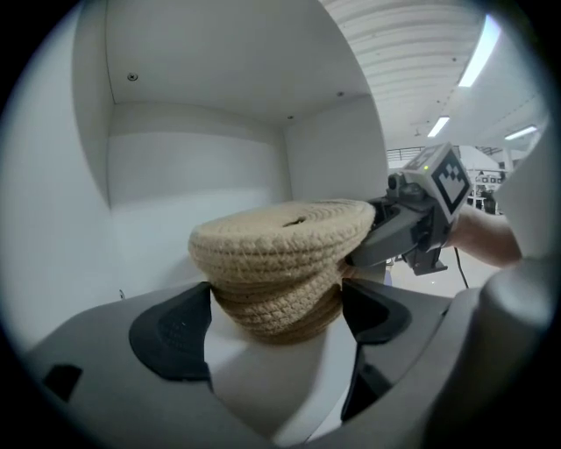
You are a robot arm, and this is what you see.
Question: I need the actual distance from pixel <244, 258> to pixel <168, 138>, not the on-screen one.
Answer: Around 23.5 cm.

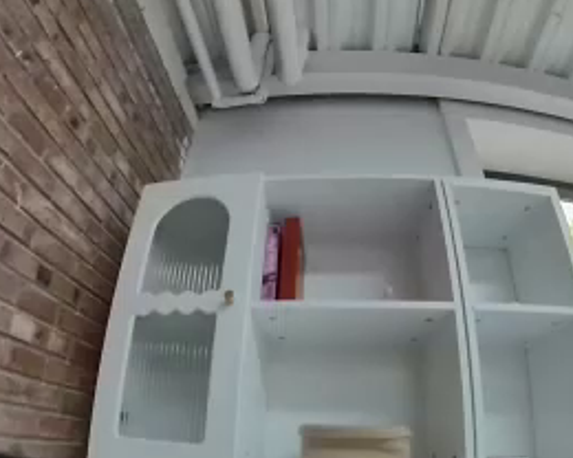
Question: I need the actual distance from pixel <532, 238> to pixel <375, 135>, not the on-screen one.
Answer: Around 77.3 cm.

